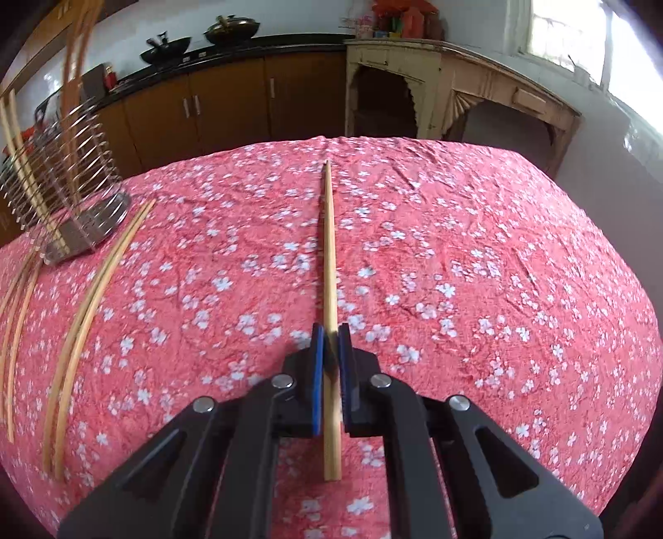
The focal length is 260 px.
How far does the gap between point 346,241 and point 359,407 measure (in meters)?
0.119

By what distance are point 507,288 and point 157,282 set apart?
0.243 meters

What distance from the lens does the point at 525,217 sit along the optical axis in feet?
0.709

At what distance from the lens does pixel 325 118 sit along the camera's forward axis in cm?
114.9

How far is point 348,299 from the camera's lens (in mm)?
142

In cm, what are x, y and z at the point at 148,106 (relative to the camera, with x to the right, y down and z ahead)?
(-87.1, -78.2, 78.3)

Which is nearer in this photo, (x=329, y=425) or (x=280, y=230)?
(x=329, y=425)

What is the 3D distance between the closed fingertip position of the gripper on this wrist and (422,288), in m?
0.063

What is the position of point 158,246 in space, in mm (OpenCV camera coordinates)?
(-134, -19, 165)

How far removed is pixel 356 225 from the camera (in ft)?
0.608

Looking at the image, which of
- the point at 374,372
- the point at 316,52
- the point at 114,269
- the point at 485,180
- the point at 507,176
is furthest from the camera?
the point at 316,52

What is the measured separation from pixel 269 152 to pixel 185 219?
5.14 inches

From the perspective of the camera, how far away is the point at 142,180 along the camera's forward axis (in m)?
0.235

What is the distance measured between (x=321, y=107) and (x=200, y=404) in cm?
134.5

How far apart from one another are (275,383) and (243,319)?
62 millimetres

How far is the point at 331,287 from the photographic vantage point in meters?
0.141

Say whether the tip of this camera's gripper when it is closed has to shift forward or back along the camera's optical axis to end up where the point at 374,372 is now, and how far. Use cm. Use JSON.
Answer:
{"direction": "back", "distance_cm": 4.2}

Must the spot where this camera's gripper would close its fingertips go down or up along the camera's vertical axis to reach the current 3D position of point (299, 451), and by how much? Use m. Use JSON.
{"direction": "down", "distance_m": 0.042}

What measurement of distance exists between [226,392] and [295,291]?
6.8 centimetres

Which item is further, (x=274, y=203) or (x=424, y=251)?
(x=274, y=203)

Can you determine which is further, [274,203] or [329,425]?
[274,203]

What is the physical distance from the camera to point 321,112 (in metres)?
1.117

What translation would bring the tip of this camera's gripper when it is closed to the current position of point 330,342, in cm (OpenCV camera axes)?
(-0.1, -0.2, -1.0)

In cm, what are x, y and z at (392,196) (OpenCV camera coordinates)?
(5.4, -6.5, 21.3)

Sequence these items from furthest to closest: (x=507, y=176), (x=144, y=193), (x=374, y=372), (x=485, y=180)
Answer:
(x=507, y=176), (x=485, y=180), (x=144, y=193), (x=374, y=372)

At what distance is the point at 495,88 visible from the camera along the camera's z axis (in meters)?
0.436

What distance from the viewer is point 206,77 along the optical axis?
0.804 m
